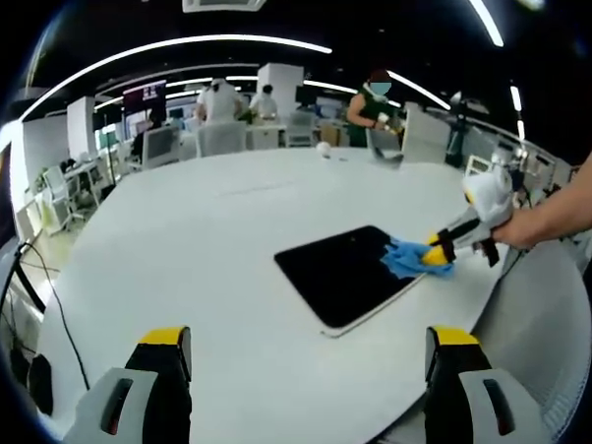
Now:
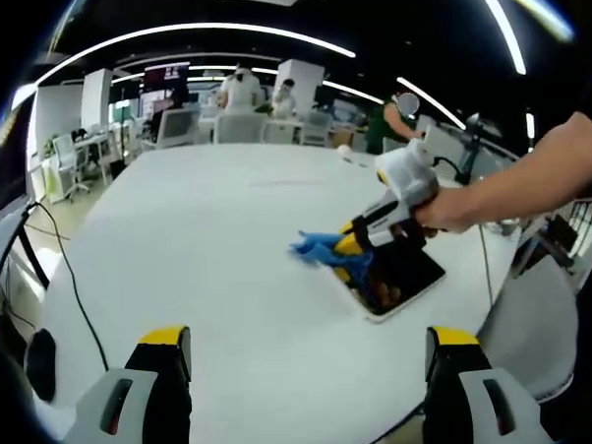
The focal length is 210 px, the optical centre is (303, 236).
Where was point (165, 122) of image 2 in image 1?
[147, 143]
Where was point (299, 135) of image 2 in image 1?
[284, 138]
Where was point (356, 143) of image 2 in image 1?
[342, 138]
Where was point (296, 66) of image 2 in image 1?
[274, 69]
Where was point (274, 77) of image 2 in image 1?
[255, 83]
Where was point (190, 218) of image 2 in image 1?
[158, 239]
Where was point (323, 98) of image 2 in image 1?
[305, 98]
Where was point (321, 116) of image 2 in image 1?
[304, 116]
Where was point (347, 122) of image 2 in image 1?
[333, 118]
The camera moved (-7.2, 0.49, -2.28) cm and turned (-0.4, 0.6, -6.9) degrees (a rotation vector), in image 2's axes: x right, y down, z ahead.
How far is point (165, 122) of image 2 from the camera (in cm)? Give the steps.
In image 1: (147, 143)
Lens distortion: too large to triangulate
Depth ≈ 134.1 cm
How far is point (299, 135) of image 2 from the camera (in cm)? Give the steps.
In image 1: (284, 138)
Lens distortion: too large to triangulate
Depth ≈ 275.4 cm
